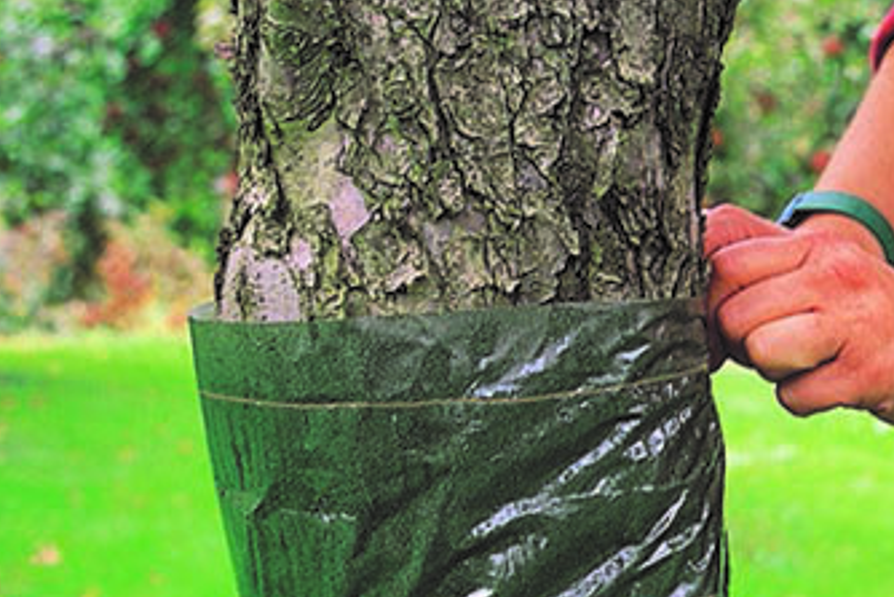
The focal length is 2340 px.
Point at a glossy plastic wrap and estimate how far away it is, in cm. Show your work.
Position in the image: (469, 491)
Edges: (218, 480), (721, 501)
Size in the image = √((721 − 218)² + (501 − 480)²) = 503 px
Physical size ≈ 18.5 cm
Depth = focal length × physical size / size in the image = 2340 × 18.5 / 503 = 86.1 cm
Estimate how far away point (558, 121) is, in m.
0.86
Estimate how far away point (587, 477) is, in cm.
85.7
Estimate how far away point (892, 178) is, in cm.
106.7
